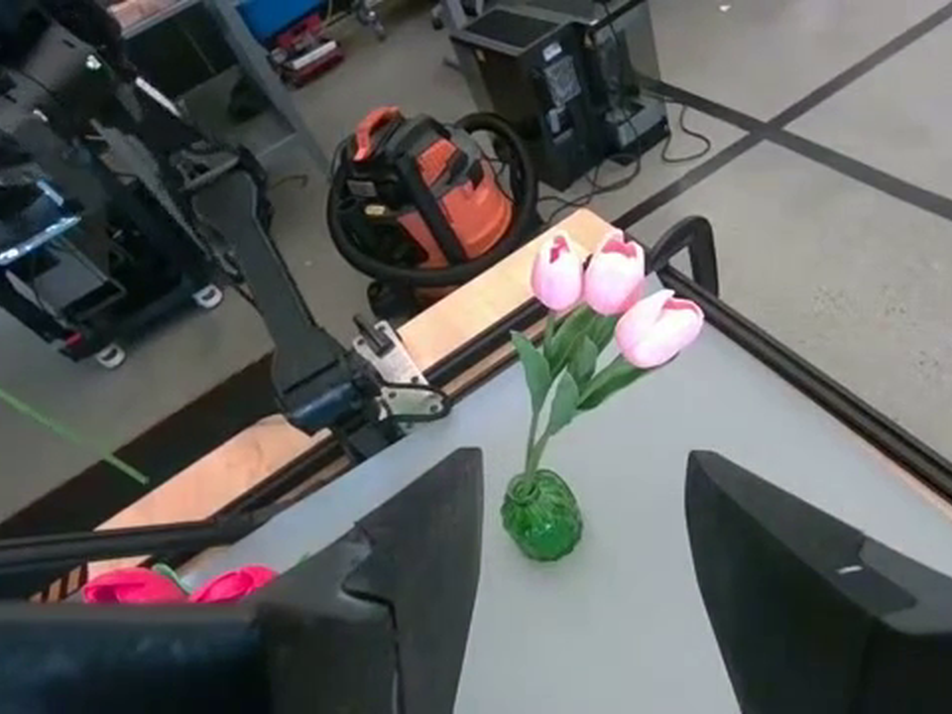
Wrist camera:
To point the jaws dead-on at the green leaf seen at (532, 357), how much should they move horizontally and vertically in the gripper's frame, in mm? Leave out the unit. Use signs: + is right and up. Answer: [-9, -83]
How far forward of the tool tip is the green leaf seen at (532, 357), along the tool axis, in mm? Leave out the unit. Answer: 277
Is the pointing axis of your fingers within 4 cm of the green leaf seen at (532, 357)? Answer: Nope.
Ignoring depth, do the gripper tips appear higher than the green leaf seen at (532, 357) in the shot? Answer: Nope.
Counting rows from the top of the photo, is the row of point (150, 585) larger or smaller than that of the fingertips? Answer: Larger.
